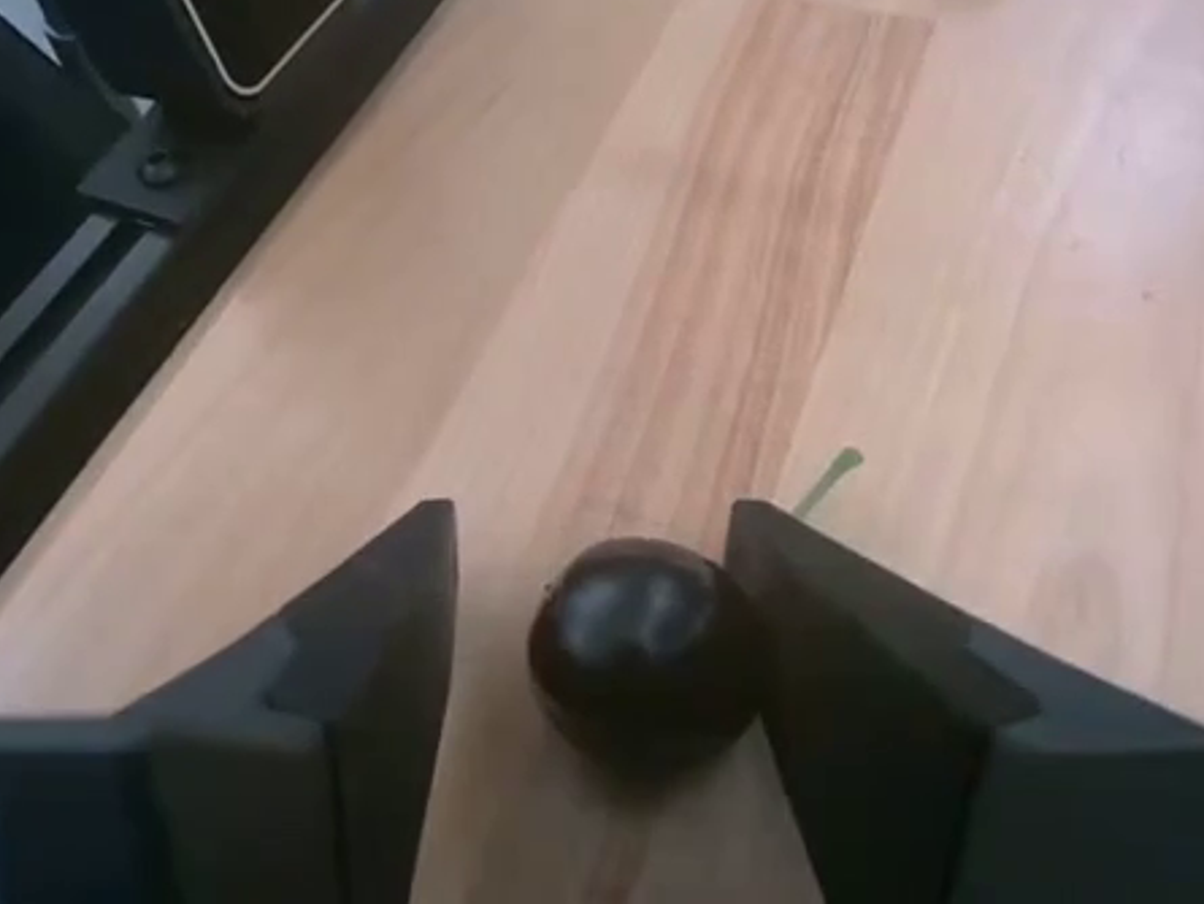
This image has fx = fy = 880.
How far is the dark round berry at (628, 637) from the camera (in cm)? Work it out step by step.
True size: about 2.5 cm
Edges: (562, 571), (734, 743)
Size in pixels = sqrt((734 - 562)^2 + (743 - 571)^2) = 243 px
Distance from the camera = focal length * true size / size in pixels = 880 * 2.5 / 243 = 9.1 cm
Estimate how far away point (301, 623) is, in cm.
7.3
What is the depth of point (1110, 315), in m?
0.118
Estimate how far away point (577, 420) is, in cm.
12.0
